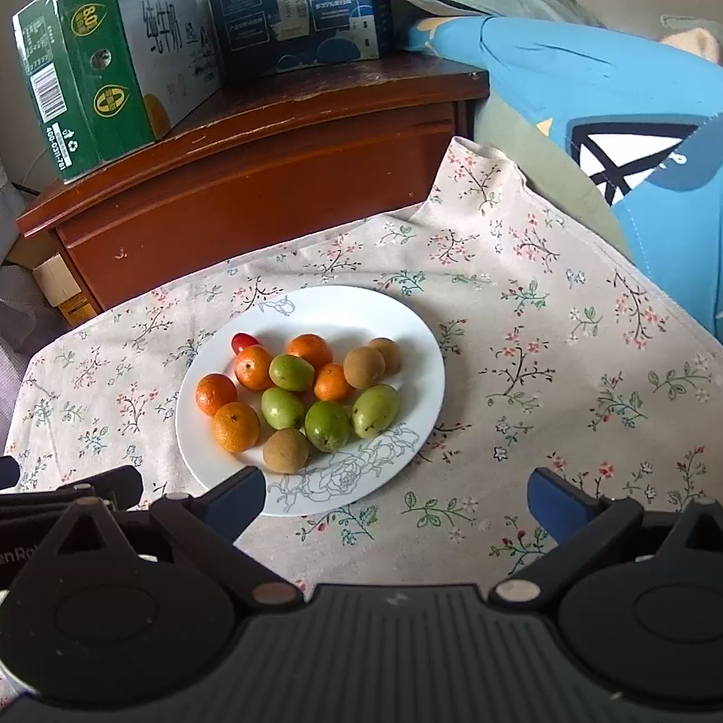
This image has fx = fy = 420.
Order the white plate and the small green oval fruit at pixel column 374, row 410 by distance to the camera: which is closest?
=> the small green oval fruit
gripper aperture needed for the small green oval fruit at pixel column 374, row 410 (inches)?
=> I'd say 1.0 inches.
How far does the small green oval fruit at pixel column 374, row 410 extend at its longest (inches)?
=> Looks like 1.5 inches.
